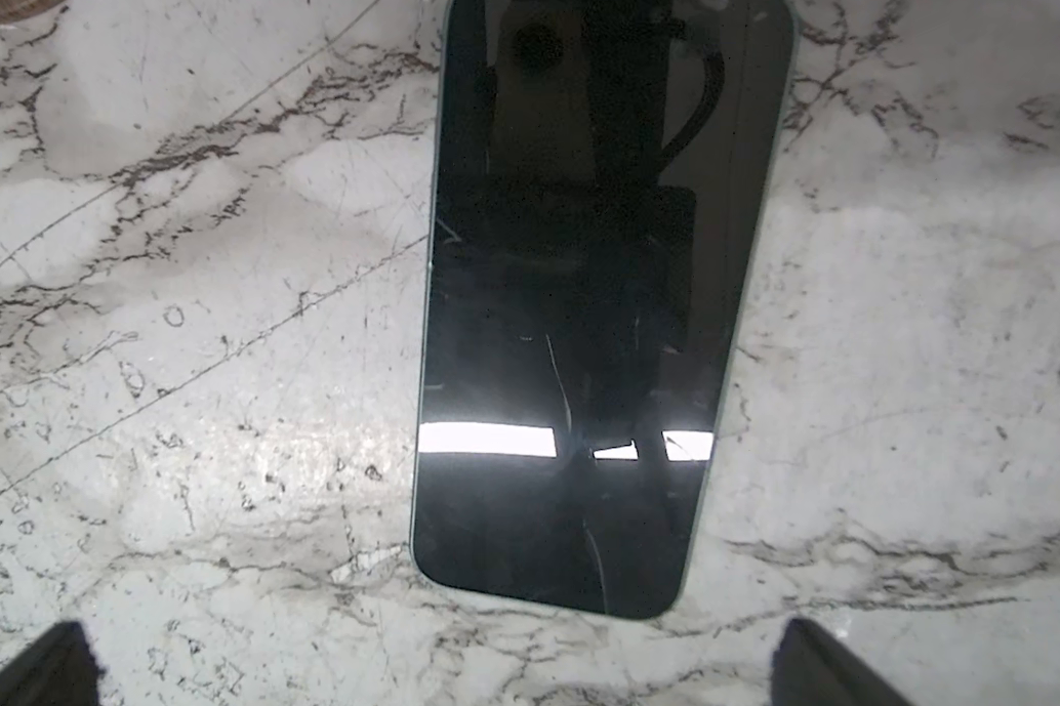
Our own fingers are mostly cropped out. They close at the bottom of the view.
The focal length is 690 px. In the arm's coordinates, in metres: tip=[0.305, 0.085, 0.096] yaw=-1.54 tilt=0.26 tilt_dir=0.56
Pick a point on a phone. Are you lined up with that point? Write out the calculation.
Phone: at (617, 78)
Spot straight below the gripper: (463, 412)
Offset right in the image ~ 0.032 m
Offset up in the image ~ 0.074 m
Image right, in the arm's axes = (cos(yaw), sin(yaw)) = (cos(-1.54), sin(-1.54)) = (0.031, -1.000)
Image up, in the arm's axes = (-sin(yaw), cos(yaw)) = (1.000, 0.031)
Move = offset right * image right + offset up * image up = 0.032 * (0.031, -1.000) + 0.074 * (1.000, 0.031) = (0.075, -0.030) m
New position = tip + move = (0.305, 0.085) + (0.075, -0.030) = (0.380, 0.055) m
Distance to move = sqrt(0.075**2 + (-0.030)**2) = 0.081 m
Lined up (within 0.02 m)? 0.081 >= 0.02, so no
